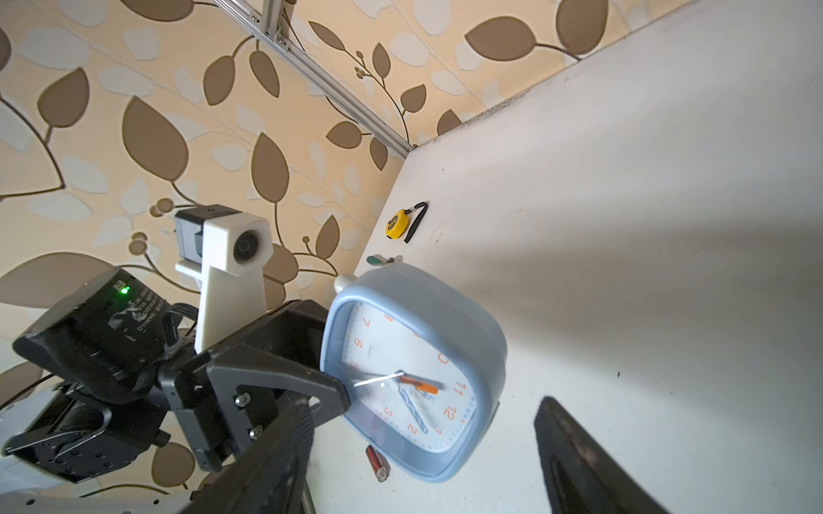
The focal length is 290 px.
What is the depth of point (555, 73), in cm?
44.1
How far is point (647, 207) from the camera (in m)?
0.25
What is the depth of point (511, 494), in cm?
23.6
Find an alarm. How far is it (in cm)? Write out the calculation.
Pixel: (416, 348)
Edges: (327, 318), (492, 418)
Size in pixels = sqrt((492 - 327)**2 + (418 - 318)**2) = 193 px
True size ~ 8.9 cm
Distance from the camera = focal length * true size / size in pixels = 290 * 8.9 / 193 = 13.4 cm
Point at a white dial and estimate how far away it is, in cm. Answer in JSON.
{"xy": [424, 402], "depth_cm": 14.7}
